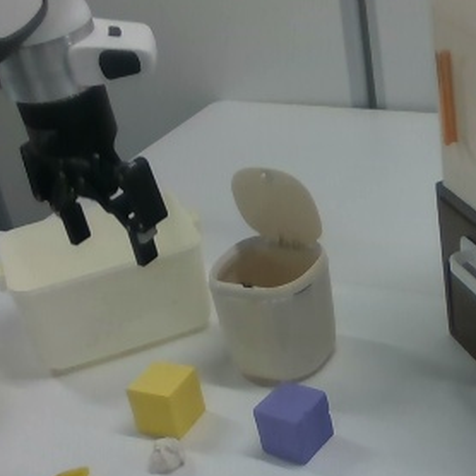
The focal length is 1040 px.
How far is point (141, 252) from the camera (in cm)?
94.2
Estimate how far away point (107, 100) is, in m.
0.892
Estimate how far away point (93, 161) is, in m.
0.899
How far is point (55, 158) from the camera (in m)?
0.885
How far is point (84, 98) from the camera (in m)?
0.870
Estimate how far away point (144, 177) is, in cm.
89.5
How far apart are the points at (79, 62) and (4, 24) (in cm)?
9.5
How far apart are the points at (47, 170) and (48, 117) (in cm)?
11.6
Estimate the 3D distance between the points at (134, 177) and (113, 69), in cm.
9.1
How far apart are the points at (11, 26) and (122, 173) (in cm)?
16.4
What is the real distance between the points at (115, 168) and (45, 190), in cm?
11.5
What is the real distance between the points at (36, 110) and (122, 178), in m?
0.089
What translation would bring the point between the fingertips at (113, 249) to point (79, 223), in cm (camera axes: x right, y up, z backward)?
-3.6, 2.6, -1.4
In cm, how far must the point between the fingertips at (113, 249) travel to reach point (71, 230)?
4.7
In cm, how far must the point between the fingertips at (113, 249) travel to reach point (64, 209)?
5.9
